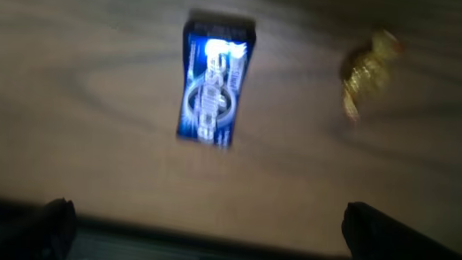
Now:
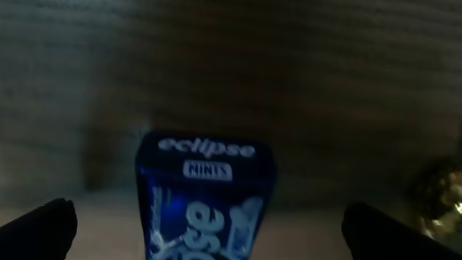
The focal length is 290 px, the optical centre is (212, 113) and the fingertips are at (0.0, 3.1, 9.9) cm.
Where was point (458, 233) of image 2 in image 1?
[361, 91]
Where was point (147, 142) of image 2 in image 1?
[189, 24]
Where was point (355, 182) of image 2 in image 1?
[307, 60]
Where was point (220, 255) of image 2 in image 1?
[223, 88]
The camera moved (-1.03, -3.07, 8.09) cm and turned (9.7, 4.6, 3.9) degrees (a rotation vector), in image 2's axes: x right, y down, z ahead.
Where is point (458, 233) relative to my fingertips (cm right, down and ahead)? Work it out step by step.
Match in image 1: (361, 91)
Lens distortion: small
Corrected for the turn = (361, 91) rotated by (-9.7, -4.6, -3.9) degrees = (332, 131)
Disparity in x = 332 - 458 = -126 px
Pixels from centre = 332 - 212 = 120 px
Depth = (focal length * move right - pixels from centre * move ahead) / disparity = (290 * (-1.03) - 120 * 8.09) / (-126) = (-298.7 - 970.8) / (-126) = -1269.5 / (-126) = 10.1 cm
Right of the camera = (x - centre x) * depth / focal length = (458 - 212) * 10.1 / 290 = 8.6 cm
Down from the camera = (y - centre y) * depth / focal length = (233 - 113) * 10.1 / 290 = 4.2 cm
From the fingertips = (right, down, depth) - fingertips = (8.6, 4.2, 10.1) - (0.0, 3.1, 9.9) = (8.6, 1.1, 0.2) cm
Between the fingers? no
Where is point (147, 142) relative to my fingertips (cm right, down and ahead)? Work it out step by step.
Match in image 1: (189, 24)
Lens distortion: small
Corrected for the turn = (189, 24) rotated by (-9.7, -4.6, -3.9) degrees = (162, 77)
Disparity in y = 77 - 142 = -65 px
Pixels from centre = 77 - 113 = -36 px
Depth = (focal length * move down - pixels from centre * move ahead) / disparity = (290 * (-3.07) - (-36) * 8.09) / (-65) = (-890.3 - (-291.24)) / (-65) = -599.06 / (-65) = 9.2 cm
Right of the camera = (x - centre x) * depth / focal length = (147 - 212) * 9.2 / 290 = -2.1 cm
Down from the camera = (y - centre y) * depth / focal length = (142 - 113) * 9.2 / 290 = 0.9 cm
From the fingertips = (right, down, depth) - fingertips = (-2.1, 0.9, 9.2) - (0.0, 3.1, 9.9) = (-2.1, -2.2, -0.7) cm
Between the fingers? no
